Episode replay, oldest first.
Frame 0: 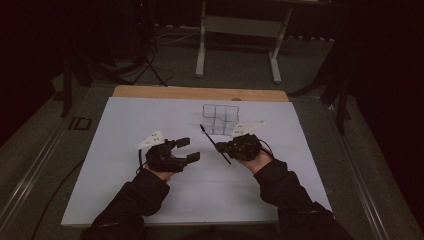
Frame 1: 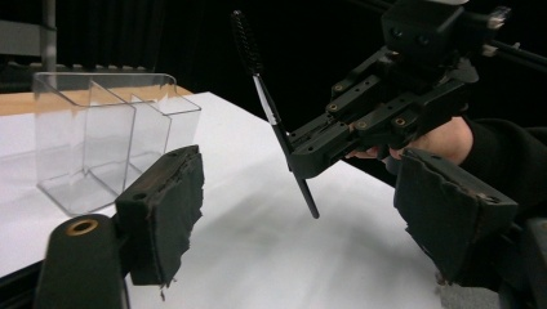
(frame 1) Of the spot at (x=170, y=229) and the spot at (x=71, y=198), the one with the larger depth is the spot at (x=71, y=198).
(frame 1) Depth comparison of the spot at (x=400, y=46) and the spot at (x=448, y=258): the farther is the spot at (x=400, y=46).
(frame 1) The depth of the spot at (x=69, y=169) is twenty-one centimetres.
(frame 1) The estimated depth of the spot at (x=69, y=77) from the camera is twenty-two centimetres.
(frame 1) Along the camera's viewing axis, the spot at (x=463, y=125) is twenty-one centimetres out.
